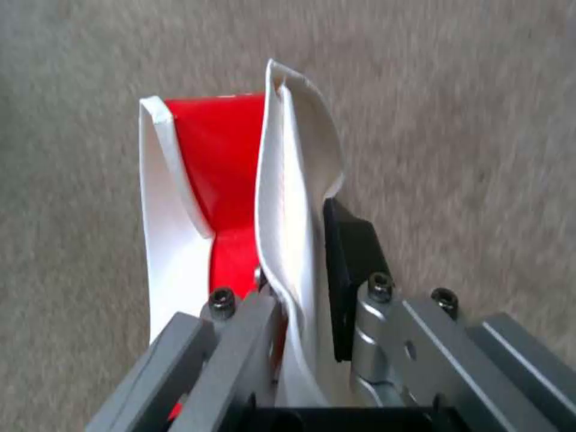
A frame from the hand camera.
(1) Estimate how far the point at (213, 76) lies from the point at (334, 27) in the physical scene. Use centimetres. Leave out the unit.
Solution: 8.1
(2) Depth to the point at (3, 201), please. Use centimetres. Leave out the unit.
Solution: 20.0
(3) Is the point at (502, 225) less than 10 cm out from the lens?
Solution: No.
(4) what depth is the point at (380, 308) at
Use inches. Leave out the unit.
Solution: 3.6
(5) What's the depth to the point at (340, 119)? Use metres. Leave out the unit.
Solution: 0.175
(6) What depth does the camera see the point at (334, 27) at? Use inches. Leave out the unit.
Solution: 7.3
